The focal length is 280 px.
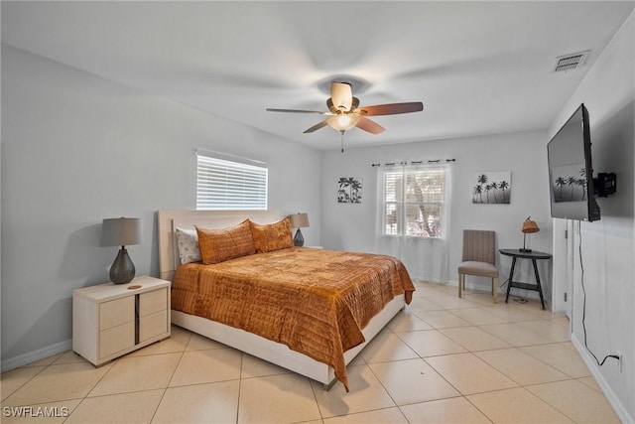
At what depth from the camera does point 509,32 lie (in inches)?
74.7

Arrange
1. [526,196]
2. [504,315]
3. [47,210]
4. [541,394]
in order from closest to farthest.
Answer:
[541,394] < [47,210] < [504,315] < [526,196]

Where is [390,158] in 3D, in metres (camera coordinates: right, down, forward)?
(1.37, -1.00, 5.27)

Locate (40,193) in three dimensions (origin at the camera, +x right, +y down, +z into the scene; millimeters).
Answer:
(-2287, -155, 2320)

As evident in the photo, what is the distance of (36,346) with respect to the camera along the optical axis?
2320 millimetres

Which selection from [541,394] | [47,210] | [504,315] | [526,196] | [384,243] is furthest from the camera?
[384,243]

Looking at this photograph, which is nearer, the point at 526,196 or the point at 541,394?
the point at 541,394

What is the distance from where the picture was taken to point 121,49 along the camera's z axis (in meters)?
2.18

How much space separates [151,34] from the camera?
6.50 feet

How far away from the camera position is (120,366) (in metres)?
2.29

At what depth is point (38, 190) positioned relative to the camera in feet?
7.59

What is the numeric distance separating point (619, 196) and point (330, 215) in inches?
176

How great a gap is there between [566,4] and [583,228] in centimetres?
182

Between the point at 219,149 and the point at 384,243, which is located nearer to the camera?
the point at 219,149

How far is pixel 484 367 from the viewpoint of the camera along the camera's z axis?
232 cm

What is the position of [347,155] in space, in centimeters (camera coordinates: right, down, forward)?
(62, -115, 573)

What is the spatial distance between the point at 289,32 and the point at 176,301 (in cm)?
275

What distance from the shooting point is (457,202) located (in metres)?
4.72

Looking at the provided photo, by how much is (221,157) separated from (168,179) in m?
0.82

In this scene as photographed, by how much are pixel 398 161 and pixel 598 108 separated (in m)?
3.09

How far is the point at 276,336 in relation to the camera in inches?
88.0

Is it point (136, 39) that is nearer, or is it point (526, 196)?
point (136, 39)

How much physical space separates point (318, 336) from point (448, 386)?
1.04 meters
